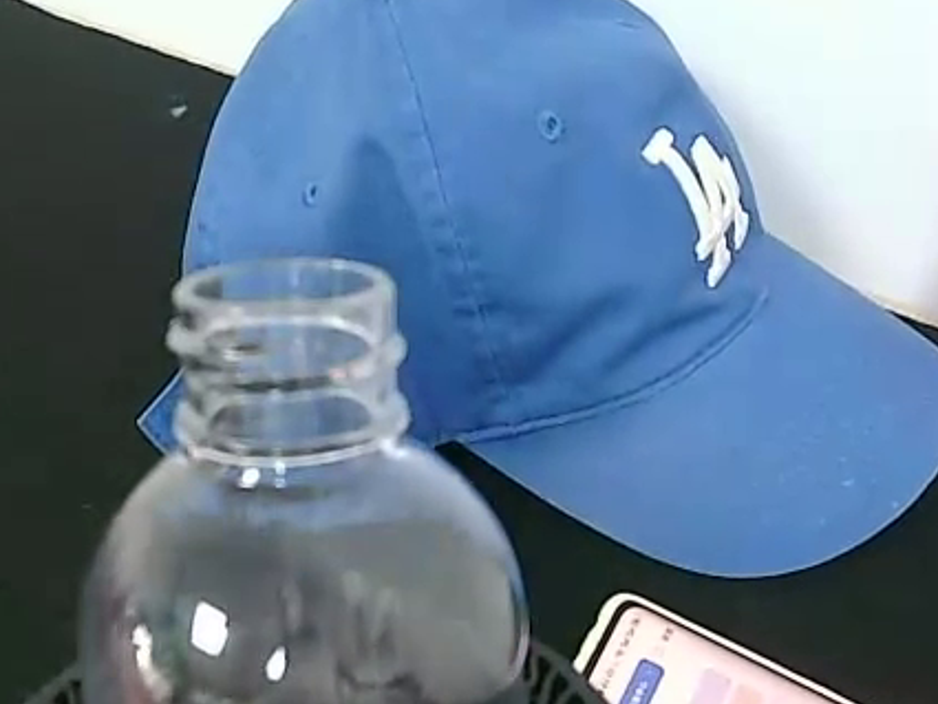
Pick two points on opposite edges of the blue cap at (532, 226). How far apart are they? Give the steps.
True size ≈ 22.3 cm
Opposite edges: (262, 37), (916, 496)
Size in pixels = sqrt((916 - 262)^2 + (496 - 37)^2) = 799 px
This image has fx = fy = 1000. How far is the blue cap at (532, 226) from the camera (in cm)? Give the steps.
Depth = focal length * true size / size in pixels = 1000 * 22.3 / 799 = 27.9 cm
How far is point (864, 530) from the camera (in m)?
0.287
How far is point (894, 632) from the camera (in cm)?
28.3
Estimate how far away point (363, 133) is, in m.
0.252
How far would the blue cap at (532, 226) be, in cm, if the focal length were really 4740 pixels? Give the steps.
Depth = focal length * true size / size in pixels = 4740 * 22.3 / 799 = 132.3 cm
